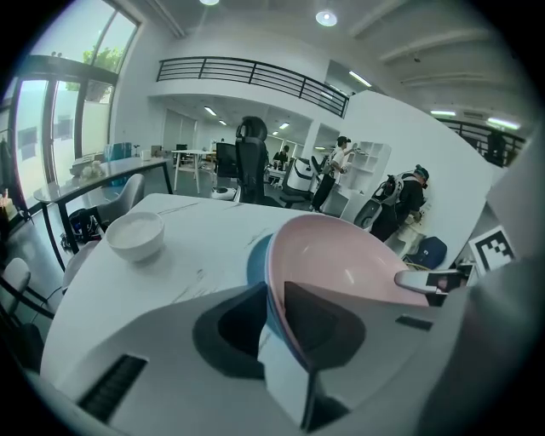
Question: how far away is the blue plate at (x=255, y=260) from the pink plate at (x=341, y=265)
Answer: 12.4 centimetres

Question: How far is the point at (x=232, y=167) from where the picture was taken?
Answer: 219.7 centimetres

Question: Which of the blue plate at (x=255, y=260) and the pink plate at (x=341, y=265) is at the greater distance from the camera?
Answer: the blue plate

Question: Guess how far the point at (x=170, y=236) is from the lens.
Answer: 21.5 centimetres

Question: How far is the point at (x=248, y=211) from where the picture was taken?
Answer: 39.8 centimetres

